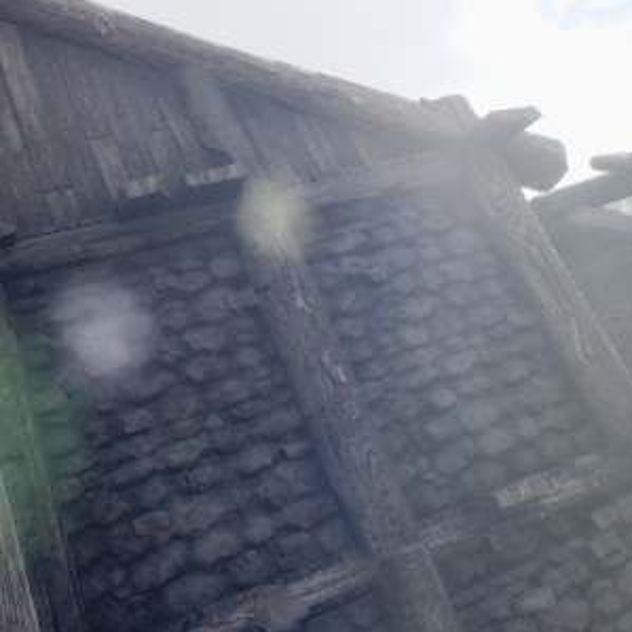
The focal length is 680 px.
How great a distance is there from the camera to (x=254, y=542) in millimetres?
4847

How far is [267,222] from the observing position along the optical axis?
5513mm

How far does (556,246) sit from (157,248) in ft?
23.0

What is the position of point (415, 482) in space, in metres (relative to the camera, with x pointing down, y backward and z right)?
(1.24, -5.42, 0.70)

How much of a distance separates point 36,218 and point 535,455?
14.5ft

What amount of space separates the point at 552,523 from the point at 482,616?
3.14 feet

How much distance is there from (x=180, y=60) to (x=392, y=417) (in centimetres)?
352

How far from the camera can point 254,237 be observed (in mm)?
5450

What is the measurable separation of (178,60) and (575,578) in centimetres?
524

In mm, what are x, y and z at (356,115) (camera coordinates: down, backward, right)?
(-1875, -6284, 343)

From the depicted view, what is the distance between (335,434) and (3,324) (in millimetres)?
2547

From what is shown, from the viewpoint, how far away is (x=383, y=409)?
5.52 metres

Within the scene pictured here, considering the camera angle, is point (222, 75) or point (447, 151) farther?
point (447, 151)

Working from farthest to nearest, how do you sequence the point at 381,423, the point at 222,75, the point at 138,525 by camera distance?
the point at 222,75, the point at 381,423, the point at 138,525

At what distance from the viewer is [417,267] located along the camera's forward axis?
20.0 ft

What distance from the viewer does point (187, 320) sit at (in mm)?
5192

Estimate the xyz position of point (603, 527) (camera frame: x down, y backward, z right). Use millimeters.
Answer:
(1596, -5809, 2147)

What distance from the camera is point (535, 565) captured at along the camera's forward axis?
18.3 ft

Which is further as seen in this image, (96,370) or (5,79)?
(5,79)

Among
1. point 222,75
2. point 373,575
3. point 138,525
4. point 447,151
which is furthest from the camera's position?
point 447,151

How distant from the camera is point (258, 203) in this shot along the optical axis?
5540 millimetres

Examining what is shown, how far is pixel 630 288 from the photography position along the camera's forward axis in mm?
9850

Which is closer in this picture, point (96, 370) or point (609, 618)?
point (96, 370)
